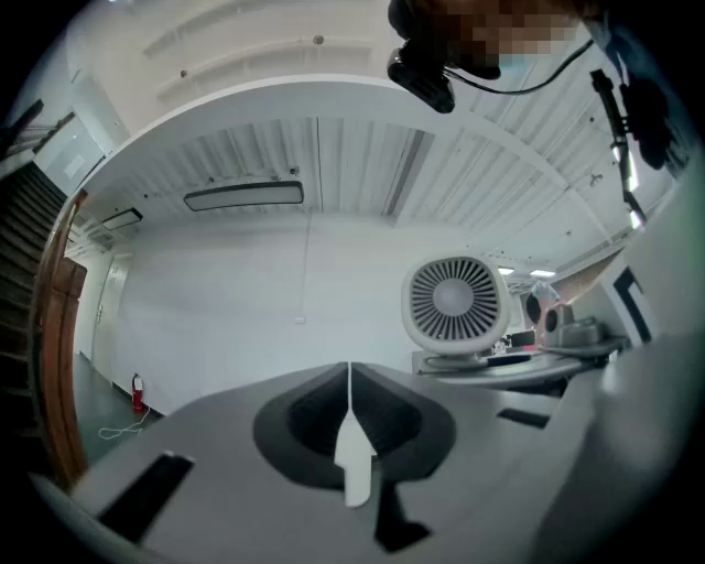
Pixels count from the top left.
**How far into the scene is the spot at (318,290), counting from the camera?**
153.5 cm

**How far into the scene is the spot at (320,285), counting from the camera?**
155.3 cm

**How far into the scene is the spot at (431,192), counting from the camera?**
161.7 cm

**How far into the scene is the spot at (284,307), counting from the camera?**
144.7 cm

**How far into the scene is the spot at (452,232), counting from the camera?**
197.9 cm

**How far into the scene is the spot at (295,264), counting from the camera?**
160.8 cm

